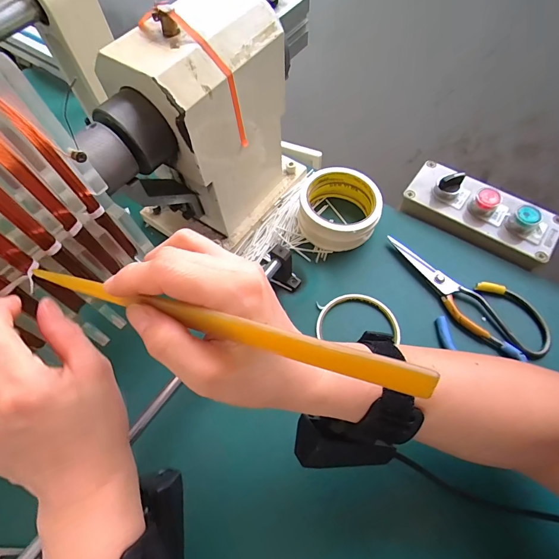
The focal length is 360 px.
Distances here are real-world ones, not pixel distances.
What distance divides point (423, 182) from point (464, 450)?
1.076 feet

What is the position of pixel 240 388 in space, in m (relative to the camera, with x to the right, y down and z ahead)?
(-0.019, 0.053, 0.174)

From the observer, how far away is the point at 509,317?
395 millimetres

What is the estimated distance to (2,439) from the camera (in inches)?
6.61

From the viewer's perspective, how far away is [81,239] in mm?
254

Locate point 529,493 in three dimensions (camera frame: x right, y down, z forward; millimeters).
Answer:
(197, 169, 280)

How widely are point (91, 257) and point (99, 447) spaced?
5.20 inches

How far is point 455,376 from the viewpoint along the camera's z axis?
22.5 centimetres

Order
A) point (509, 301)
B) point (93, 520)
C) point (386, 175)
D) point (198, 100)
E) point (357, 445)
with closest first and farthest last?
point (93, 520) < point (357, 445) < point (198, 100) < point (509, 301) < point (386, 175)

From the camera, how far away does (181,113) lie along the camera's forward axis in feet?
0.88

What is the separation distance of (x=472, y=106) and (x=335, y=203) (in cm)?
64.1

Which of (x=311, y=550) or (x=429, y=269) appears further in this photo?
(x=429, y=269)

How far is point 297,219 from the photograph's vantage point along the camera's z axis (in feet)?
1.46

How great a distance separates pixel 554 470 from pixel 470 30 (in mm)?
934

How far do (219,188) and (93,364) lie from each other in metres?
0.21

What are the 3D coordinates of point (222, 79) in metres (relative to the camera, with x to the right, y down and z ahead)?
(-0.045, -0.158, 0.282)

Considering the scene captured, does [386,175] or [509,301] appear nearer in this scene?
[509,301]

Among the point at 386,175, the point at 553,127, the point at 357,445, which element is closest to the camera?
the point at 357,445

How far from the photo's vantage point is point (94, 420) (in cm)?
19.5

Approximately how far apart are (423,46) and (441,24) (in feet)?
0.22

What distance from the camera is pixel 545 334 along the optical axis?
367 mm

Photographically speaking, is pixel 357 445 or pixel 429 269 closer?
pixel 357 445

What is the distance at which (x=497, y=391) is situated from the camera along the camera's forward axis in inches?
8.82
